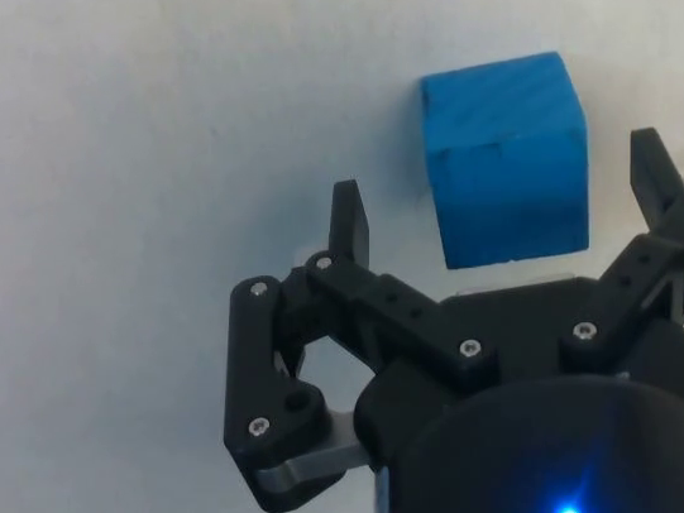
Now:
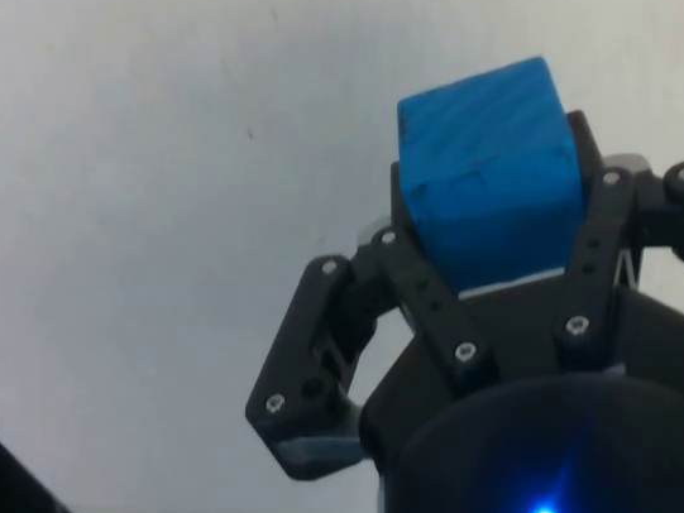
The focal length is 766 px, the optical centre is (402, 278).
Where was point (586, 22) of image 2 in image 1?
out of view
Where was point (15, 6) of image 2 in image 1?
out of view
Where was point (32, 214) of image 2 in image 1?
out of view
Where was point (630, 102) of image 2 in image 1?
out of view
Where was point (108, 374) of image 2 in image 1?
[45, 353]
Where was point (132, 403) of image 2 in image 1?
[74, 401]
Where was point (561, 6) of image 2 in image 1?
out of view
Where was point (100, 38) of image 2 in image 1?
out of view
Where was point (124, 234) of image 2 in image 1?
[116, 128]
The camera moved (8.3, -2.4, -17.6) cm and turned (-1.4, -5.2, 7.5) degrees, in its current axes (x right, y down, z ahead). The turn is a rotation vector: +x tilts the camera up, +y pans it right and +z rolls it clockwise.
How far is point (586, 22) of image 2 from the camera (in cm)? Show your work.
Same point in image 1: out of view, so can't triangulate
Depth by eye ≈ 38.5 cm
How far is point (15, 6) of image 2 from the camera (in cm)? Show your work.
Same point in image 1: out of view, so can't triangulate
Depth by eye ≈ 37.3 cm
